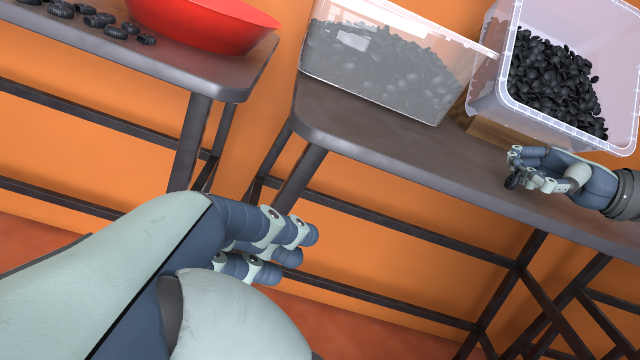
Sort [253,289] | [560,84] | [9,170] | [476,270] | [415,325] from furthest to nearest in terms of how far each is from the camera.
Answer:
[415,325] → [476,270] → [9,170] → [560,84] → [253,289]

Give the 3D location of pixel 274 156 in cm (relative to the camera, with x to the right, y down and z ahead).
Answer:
(-10.7, -5.5, 86.7)

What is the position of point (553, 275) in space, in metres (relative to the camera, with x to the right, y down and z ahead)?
(0.768, 0.314, 1.214)

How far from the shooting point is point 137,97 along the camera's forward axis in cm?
91.3

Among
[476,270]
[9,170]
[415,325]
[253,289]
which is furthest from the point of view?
[415,325]

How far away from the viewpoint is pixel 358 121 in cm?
45.9

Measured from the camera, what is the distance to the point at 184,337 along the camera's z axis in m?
0.071

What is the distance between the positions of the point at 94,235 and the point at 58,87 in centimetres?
102.9

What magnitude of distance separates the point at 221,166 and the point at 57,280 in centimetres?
97.2

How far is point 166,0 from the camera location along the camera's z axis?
394 mm

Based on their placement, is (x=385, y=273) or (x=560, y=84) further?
(x=385, y=273)

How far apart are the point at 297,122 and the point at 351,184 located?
26.42 inches

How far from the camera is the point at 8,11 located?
334 mm

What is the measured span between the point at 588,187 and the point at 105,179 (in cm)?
107.9

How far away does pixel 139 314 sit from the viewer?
0.210 ft

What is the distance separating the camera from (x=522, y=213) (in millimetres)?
425

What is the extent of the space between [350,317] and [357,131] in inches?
38.31

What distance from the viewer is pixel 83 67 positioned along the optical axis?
877 mm

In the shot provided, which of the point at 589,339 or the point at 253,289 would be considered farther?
the point at 589,339

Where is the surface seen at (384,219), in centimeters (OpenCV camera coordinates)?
(16.8, 10.3, 95.9)

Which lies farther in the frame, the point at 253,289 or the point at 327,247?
the point at 327,247

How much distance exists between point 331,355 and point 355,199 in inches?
18.23

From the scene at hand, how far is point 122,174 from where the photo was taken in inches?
39.76
